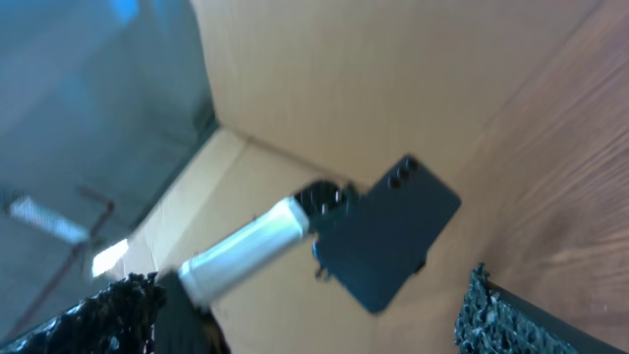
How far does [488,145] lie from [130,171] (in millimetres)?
4029

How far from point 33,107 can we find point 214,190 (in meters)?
2.541

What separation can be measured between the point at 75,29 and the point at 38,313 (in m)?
2.461

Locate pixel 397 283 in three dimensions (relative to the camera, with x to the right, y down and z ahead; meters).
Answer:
(0.072, 0.091, 0.267)

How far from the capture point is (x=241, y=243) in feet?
1.335

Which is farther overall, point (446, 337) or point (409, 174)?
point (446, 337)

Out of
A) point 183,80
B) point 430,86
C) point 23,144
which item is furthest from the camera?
point 183,80

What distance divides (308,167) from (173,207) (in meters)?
0.522

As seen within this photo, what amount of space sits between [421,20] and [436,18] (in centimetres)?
2.8

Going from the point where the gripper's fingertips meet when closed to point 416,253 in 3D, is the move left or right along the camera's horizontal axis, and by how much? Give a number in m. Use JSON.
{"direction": "right", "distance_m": 0.092}

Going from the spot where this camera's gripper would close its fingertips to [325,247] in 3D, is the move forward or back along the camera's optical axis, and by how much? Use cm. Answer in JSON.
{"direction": "forward", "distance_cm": 18.3}

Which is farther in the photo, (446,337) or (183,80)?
(183,80)

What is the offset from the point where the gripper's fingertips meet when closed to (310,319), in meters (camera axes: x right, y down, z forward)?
(-0.004, 0.413, 0.897)

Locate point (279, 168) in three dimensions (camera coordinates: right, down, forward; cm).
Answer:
(-12.4, -2.7, 124.3)

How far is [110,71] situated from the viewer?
3.164 metres

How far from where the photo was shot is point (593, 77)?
1.356 ft

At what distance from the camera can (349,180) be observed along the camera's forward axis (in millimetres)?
1164

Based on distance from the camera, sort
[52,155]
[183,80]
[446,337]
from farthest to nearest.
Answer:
[183,80] → [52,155] → [446,337]

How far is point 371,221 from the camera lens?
290mm

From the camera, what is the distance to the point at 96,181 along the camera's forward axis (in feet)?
11.205

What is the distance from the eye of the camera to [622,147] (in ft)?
1.072

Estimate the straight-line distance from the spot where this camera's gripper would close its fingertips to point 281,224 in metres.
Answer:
0.323

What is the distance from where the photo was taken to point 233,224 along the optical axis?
1.135 meters

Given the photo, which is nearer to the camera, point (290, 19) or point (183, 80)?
point (290, 19)

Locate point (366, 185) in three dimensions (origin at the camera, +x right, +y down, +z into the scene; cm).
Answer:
(19.4, 3.5, 113.9)

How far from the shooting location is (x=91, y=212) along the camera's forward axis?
11.099ft

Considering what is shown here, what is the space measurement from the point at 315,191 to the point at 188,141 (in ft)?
14.869
